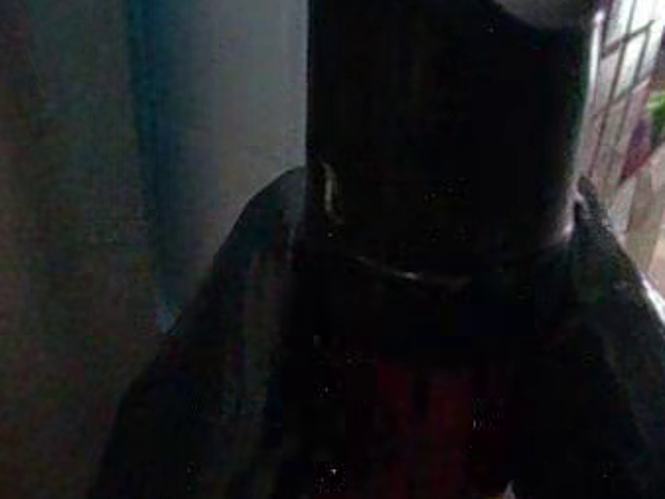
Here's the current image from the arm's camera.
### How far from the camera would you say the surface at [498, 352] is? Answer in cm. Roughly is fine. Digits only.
7

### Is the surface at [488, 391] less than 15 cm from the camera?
yes

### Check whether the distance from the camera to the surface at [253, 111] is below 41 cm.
no

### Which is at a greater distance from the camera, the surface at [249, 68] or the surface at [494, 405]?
surface at [249, 68]

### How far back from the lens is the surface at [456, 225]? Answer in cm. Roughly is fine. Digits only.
6

